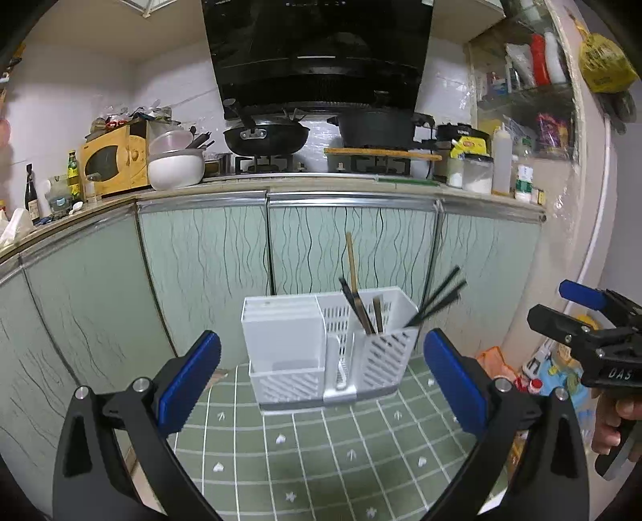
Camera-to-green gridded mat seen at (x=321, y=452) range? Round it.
Roughly 11 in
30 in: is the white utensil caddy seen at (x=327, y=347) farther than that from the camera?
No
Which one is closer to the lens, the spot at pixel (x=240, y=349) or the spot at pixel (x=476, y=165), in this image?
The spot at pixel (x=476, y=165)
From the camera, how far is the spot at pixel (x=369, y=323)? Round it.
Roughly 12 in
